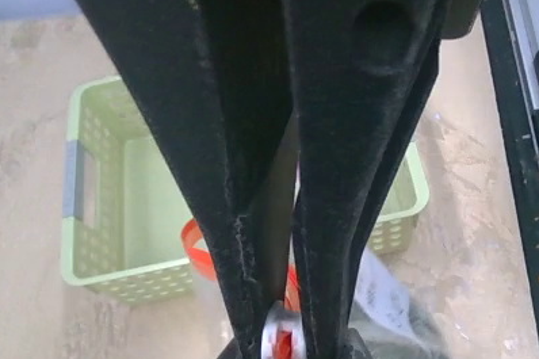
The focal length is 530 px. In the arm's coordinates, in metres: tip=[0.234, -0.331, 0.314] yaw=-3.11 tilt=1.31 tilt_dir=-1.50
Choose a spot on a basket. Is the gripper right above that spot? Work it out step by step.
Basket: at (125, 207)
Where the gripper would land: (300, 341)
Error right in the picture ~ -0.238 m
Error up in the picture ~ 0.236 m
Picture right, in the arm's axes = (cos(yaw), sin(yaw)) = (cos(-3.11), sin(-3.11)) = (-1.000, -0.032)
Picture up, in the arm's axes = (-sin(yaw), cos(yaw)) = (0.032, -1.000)
Move = error right * picture right + error up * picture up = -0.238 * (-1.000, -0.032) + 0.236 * (0.032, -1.000) = (0.246, -0.228) m
New position = tip + move = (0.234, -0.331) + (0.246, -0.228) = (0.480, -0.559) m
Distance to move = sqrt(0.246**2 + (-0.228)**2) = 0.335 m
Lined up (within 0.02 m)? 0.335 >= 0.02, so no
